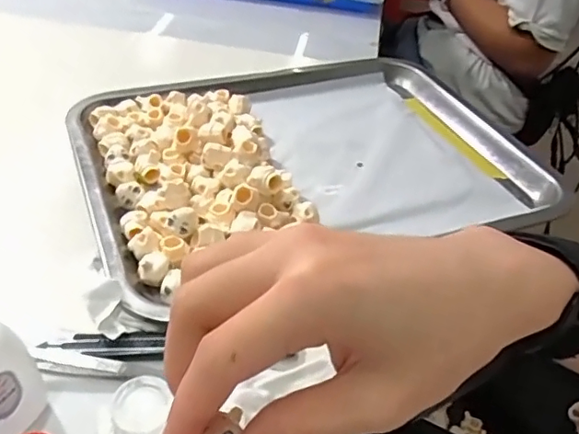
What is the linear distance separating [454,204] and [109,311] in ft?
0.891

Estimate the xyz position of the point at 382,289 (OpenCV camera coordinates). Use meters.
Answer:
(0.028, 0.022, 0.166)

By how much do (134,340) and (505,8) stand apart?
74.5 centimetres

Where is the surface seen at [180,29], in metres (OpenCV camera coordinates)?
(-0.147, -0.254, 0.752)

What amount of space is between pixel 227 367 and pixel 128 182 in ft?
0.851

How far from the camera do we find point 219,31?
0.752 m

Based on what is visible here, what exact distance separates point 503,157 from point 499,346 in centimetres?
33.1

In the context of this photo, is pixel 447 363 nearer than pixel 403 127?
Yes

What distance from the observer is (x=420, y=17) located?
3.320 feet

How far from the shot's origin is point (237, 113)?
49.0 centimetres

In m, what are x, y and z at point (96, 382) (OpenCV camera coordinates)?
(-0.104, 0.088, 0.296)

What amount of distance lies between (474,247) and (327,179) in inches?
9.97

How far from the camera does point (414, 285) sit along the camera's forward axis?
0.173m

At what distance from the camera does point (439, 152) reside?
48.6cm

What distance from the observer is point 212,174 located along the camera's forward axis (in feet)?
1.354

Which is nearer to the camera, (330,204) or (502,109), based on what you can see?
(330,204)

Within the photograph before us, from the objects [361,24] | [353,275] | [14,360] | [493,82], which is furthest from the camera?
[493,82]

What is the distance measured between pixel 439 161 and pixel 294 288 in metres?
0.346

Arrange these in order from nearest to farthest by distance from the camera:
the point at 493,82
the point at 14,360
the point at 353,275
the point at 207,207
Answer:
1. the point at 353,275
2. the point at 14,360
3. the point at 207,207
4. the point at 493,82

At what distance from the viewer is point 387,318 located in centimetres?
16.2

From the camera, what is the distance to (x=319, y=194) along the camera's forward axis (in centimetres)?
42.6

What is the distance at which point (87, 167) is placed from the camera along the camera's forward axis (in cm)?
40.5

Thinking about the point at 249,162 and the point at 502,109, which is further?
the point at 502,109
